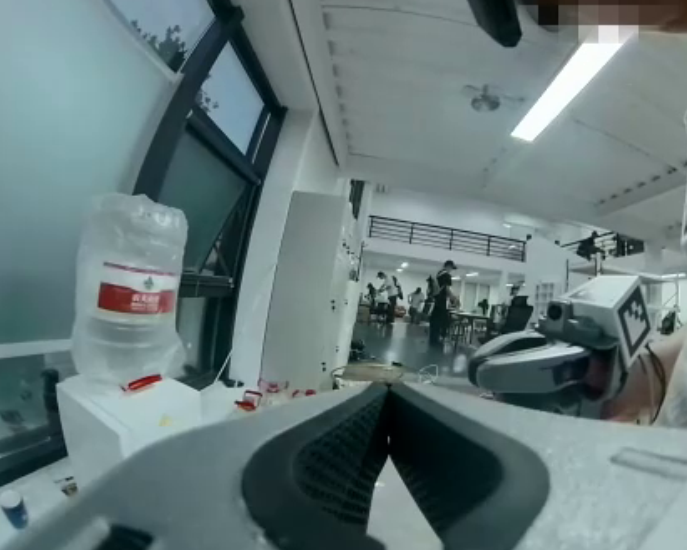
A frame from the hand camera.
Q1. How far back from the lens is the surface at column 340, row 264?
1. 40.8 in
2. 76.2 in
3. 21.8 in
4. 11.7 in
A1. 2. 76.2 in

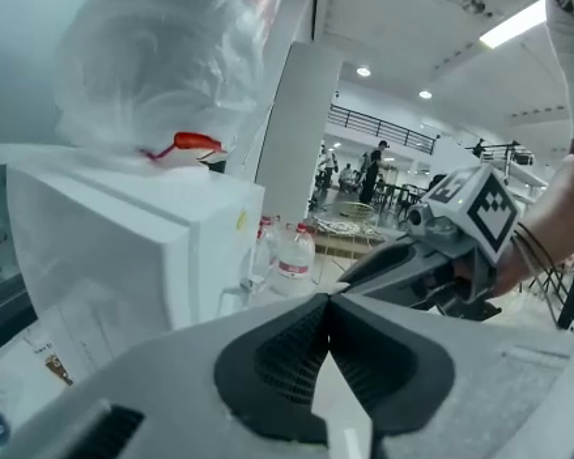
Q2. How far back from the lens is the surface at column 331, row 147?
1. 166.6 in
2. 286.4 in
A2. 1. 166.6 in

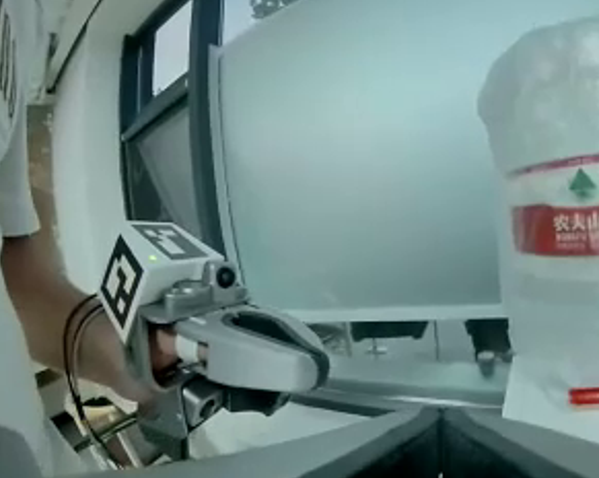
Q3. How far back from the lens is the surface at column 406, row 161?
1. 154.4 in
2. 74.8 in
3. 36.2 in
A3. 3. 36.2 in

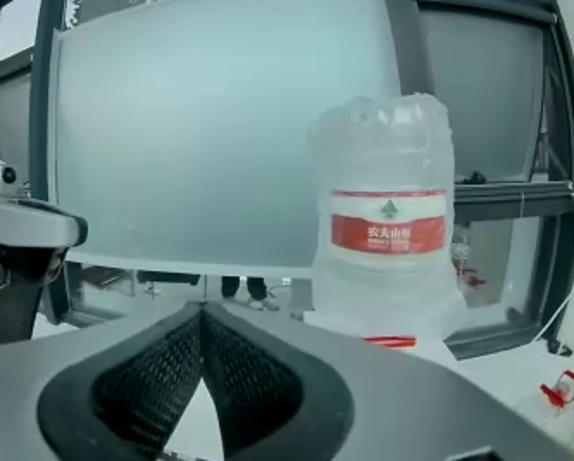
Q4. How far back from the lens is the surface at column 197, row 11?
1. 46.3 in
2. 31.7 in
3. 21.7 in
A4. 2. 31.7 in

